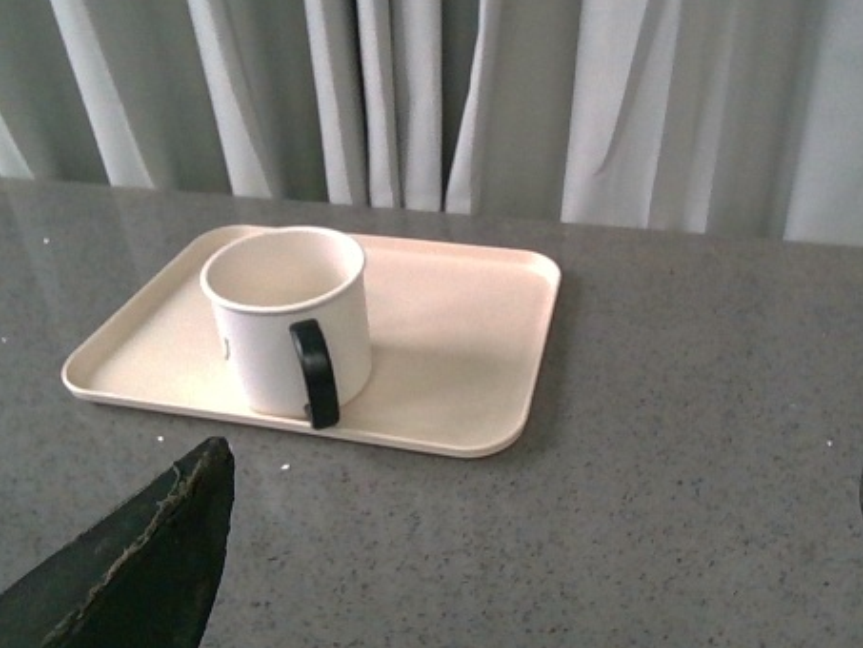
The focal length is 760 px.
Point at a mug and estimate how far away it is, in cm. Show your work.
Location: (284, 288)
Edge pixels: (280, 229), (291, 416)
Apparent size = √((291 − 280)² + (416 − 229)²) = 187 px
Actual size ≈ 11.8 cm
Depth = focal length × actual size ÷ apparent size = 760 × 11.8 ÷ 187 = 48.0 cm
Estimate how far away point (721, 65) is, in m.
0.571
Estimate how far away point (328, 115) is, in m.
0.665
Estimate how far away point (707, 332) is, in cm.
53.4
